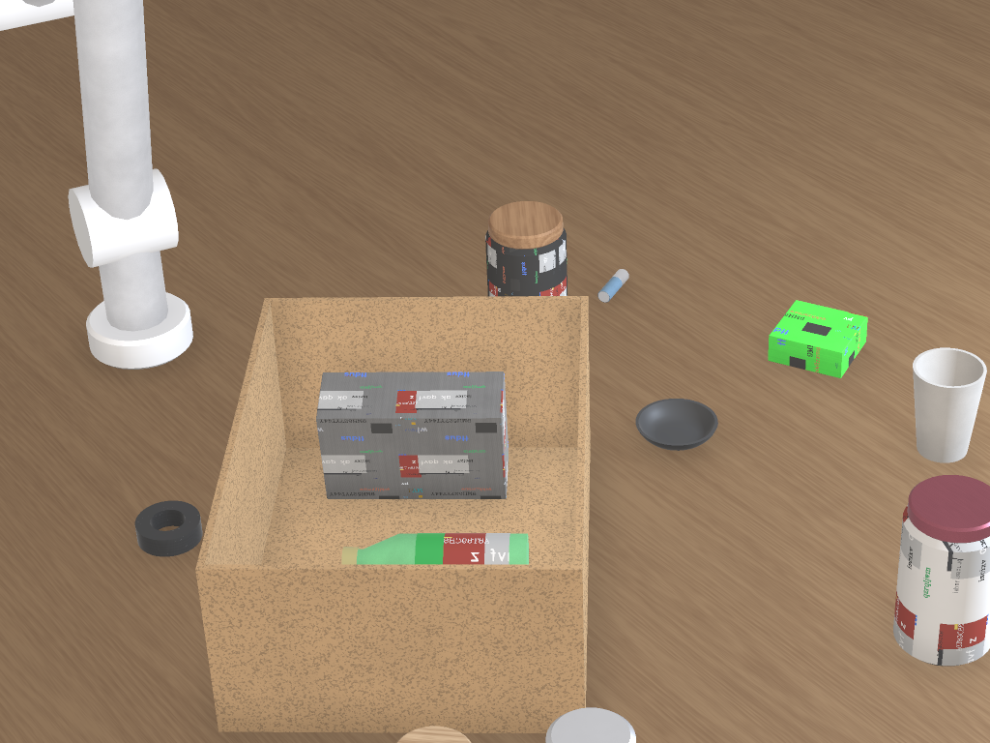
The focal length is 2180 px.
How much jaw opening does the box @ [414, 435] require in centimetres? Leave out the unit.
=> 12
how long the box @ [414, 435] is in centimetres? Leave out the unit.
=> 17
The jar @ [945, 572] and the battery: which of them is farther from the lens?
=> battery
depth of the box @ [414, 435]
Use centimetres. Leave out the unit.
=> 198
